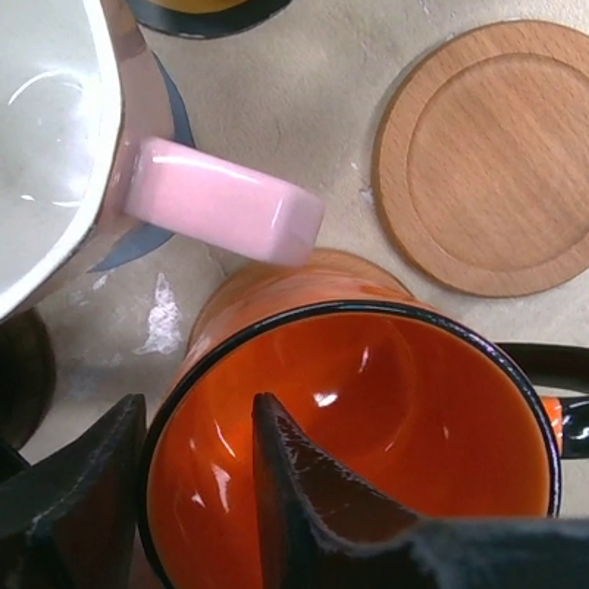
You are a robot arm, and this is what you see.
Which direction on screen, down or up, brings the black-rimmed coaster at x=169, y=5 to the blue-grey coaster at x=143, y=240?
Down
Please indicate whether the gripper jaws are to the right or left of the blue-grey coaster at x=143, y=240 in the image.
Right
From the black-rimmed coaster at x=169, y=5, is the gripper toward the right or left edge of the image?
Right
